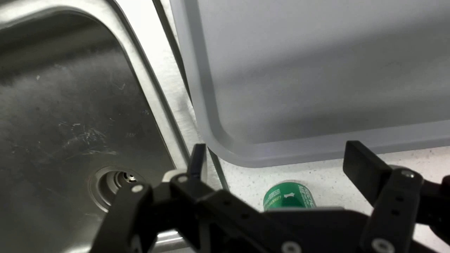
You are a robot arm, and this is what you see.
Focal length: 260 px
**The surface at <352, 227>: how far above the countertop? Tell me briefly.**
It's 7.0 in up.

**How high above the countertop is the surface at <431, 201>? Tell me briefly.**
Its height is 6.0 in.

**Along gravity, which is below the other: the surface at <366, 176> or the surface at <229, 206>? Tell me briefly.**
It's the surface at <366, 176>.

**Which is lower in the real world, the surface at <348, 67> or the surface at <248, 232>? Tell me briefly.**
The surface at <348, 67> is lower.

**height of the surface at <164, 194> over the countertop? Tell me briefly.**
Its height is 6.0 in.

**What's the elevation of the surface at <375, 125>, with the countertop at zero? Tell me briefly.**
Its height is 0.0 in.

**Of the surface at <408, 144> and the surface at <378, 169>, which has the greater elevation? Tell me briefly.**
It's the surface at <378, 169>.

